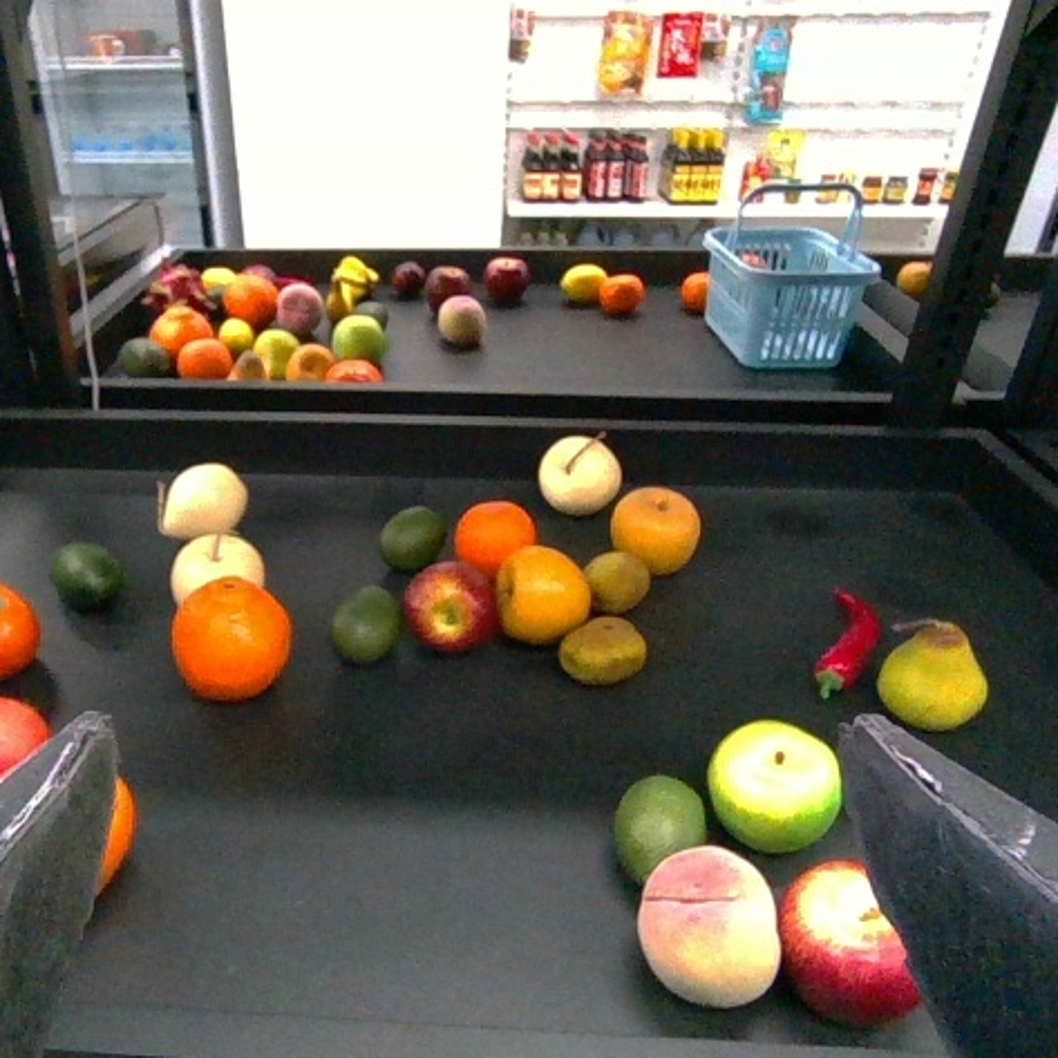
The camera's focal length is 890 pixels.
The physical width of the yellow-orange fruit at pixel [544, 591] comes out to 8.3 cm.
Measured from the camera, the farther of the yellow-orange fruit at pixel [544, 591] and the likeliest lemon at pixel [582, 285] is the likeliest lemon.
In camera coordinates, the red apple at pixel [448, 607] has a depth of 74.2 cm.
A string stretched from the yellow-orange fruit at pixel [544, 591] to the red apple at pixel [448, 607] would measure 8.4 cm.
